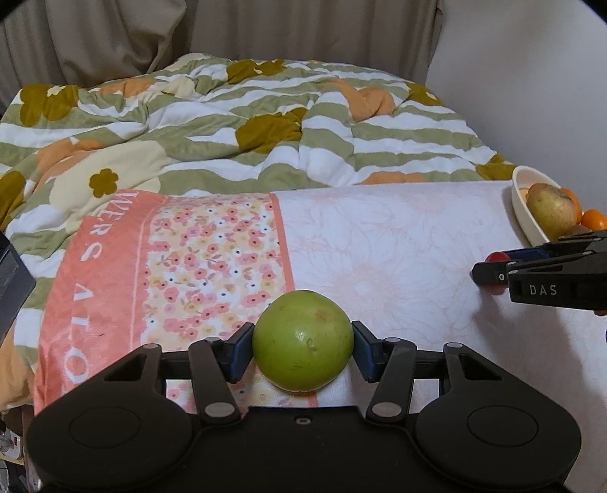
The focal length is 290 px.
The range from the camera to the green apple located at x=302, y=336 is 12.0 centimeters.
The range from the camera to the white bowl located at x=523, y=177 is 28.7 centimeters.
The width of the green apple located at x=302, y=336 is 4.6 centimeters.
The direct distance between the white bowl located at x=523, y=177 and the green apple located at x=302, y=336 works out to 37.3 centimeters.
